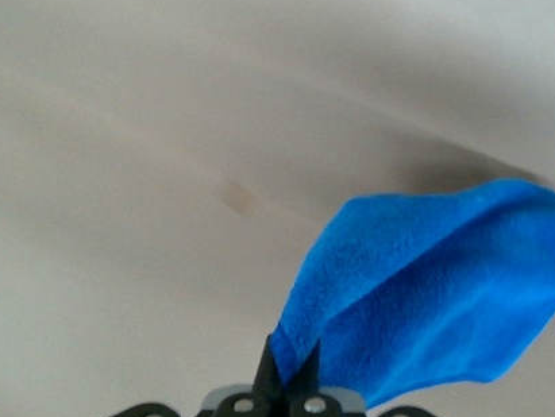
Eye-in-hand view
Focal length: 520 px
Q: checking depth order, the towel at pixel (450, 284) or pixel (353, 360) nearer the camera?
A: pixel (353, 360)
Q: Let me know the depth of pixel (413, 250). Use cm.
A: approximately 17.9 centimetres
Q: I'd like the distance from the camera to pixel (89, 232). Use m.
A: approximately 0.526 metres
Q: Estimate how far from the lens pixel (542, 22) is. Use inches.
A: approximately 13.1 inches
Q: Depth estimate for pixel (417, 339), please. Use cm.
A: approximately 19.1 centimetres
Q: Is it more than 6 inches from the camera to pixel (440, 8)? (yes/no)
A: yes
